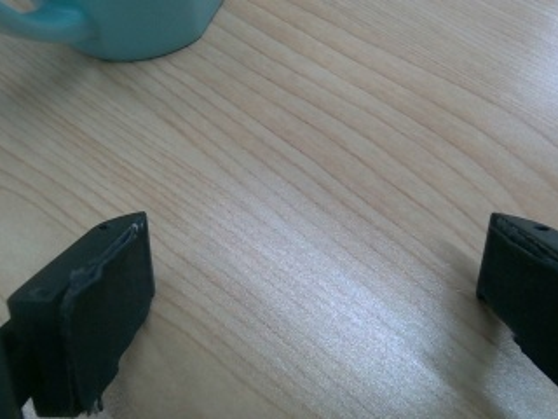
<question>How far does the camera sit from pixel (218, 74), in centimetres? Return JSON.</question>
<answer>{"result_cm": 13.8}</answer>
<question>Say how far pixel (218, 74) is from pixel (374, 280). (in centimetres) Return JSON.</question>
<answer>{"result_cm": 9.1}</answer>
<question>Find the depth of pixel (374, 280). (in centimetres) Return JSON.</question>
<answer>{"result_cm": 10.1}</answer>
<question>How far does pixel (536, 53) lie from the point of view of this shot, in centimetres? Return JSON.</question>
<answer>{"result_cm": 14.2}</answer>
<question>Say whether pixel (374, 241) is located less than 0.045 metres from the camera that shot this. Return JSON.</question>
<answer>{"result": false}</answer>
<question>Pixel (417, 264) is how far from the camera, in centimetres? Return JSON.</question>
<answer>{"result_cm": 10.3}</answer>
